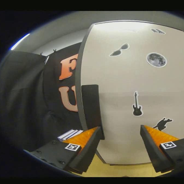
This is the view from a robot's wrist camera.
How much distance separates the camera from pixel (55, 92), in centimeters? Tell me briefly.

Pixel (55, 92) sits 93.4cm from the camera.

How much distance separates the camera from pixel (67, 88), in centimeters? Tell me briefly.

Pixel (67, 88) sits 84.2cm from the camera.

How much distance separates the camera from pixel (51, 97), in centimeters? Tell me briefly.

Pixel (51, 97) sits 95.6cm from the camera.

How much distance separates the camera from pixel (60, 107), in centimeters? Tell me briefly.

Pixel (60, 107) sits 89.8cm from the camera.

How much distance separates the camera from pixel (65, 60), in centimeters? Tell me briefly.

Pixel (65, 60) sits 89.4cm from the camera.

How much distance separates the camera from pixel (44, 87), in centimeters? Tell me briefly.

Pixel (44, 87) sits 102.1cm from the camera.

